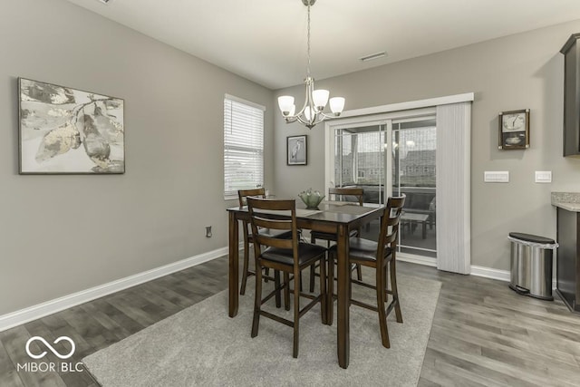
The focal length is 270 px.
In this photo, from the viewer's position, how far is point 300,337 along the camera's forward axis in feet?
6.73

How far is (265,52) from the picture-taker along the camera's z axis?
138 inches

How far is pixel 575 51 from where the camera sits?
101 inches

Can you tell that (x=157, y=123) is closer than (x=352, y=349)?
No

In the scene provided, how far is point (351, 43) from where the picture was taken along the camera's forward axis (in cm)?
329

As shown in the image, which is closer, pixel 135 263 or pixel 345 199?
pixel 135 263

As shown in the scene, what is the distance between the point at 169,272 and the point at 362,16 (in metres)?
3.58

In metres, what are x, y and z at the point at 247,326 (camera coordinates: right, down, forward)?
(-0.34, 1.07, 2.20)

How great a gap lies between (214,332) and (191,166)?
2261 millimetres

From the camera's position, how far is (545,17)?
2.74 meters

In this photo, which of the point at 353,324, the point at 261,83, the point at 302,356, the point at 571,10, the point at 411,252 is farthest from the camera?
the point at 261,83

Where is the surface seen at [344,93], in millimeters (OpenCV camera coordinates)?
(851, -1547, 4266)

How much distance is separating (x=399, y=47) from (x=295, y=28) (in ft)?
4.49

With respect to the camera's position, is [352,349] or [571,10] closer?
[352,349]

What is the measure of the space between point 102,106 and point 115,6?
929 millimetres

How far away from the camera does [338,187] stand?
4.51 m

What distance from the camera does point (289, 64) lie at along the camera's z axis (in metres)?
3.89

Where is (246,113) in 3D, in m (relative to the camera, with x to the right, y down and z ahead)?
(-0.72, -1.33, 4.59)

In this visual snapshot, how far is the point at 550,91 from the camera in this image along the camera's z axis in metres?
2.88

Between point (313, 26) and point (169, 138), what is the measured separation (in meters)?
2.11

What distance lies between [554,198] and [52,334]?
4.78 metres

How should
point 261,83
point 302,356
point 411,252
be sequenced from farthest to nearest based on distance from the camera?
1. point 261,83
2. point 411,252
3. point 302,356

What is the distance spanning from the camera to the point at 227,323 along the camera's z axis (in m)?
2.26
